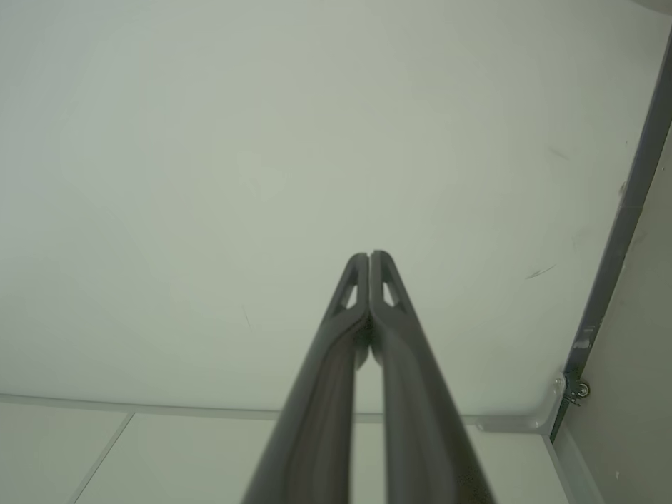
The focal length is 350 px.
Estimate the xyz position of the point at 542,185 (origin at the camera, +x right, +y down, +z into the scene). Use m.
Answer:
(0.405, -0.130, 0.670)

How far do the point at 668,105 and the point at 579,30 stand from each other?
214 mm

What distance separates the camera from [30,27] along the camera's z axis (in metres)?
0.60

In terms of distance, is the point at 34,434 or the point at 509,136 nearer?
the point at 509,136

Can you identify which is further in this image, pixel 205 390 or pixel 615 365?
pixel 205 390

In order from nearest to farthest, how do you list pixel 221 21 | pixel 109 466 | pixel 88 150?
pixel 221 21 < pixel 88 150 < pixel 109 466

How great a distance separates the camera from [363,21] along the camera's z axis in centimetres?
56.6

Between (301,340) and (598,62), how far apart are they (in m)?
0.84

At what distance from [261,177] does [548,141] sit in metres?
0.55

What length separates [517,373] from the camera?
91.4cm

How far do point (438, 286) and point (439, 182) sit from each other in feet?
0.82

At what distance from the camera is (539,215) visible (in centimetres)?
70.0

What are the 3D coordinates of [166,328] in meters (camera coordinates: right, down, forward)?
(-0.435, 0.196, 0.924)

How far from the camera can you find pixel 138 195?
74.7 centimetres

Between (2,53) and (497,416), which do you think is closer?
(2,53)

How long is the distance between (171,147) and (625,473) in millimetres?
1167

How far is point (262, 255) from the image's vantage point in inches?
31.39

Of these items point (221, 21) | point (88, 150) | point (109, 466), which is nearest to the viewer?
point (221, 21)

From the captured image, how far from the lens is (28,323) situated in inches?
37.90

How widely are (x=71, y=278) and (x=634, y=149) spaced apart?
4.108 ft

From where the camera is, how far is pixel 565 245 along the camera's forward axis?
2.381 feet

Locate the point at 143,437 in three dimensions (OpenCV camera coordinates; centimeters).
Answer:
(-52.8, 50.9, 97.5)

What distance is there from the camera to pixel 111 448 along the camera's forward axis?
94.9 cm
